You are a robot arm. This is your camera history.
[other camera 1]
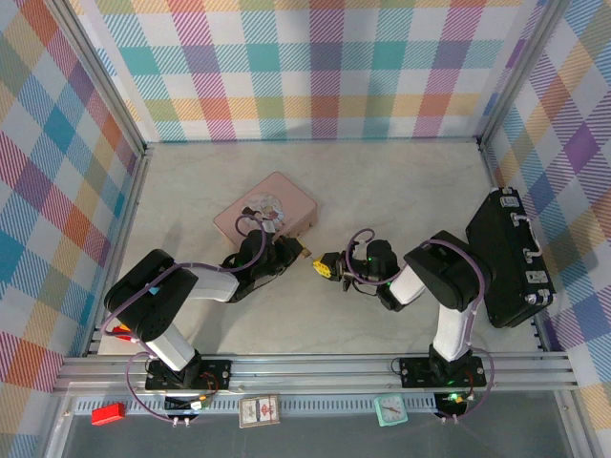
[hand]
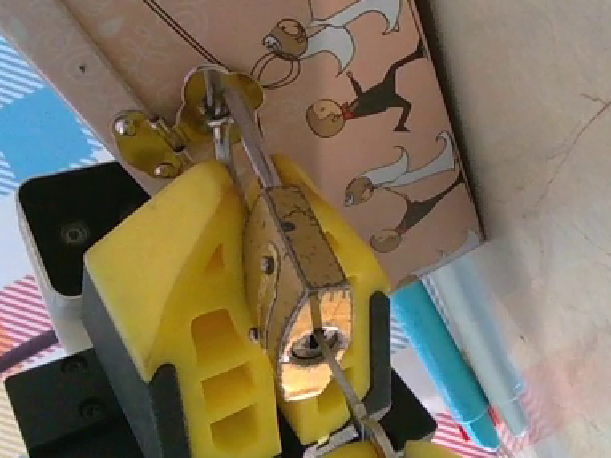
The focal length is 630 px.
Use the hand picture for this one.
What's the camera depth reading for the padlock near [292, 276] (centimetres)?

10.7

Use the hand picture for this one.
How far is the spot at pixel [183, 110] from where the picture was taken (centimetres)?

14.7

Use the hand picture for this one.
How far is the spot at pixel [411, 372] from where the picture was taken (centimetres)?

70.5

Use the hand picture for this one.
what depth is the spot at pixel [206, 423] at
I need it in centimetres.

12.4

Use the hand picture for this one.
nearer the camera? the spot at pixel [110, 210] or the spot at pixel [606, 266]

spot at pixel [606, 266]

